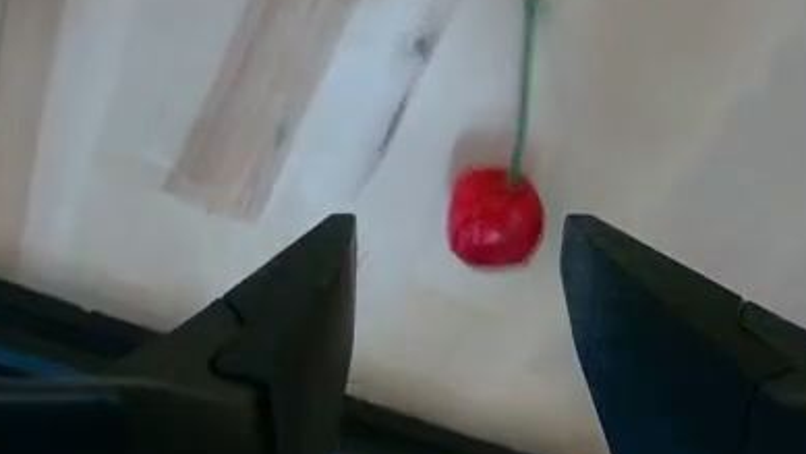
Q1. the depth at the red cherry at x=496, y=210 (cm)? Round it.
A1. 15 centimeters

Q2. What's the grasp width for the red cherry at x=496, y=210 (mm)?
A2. 21 millimeters

